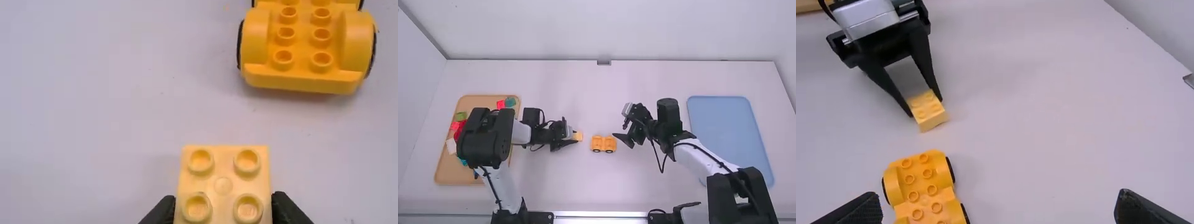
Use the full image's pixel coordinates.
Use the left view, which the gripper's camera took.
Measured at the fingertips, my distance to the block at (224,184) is 1.0 cm.
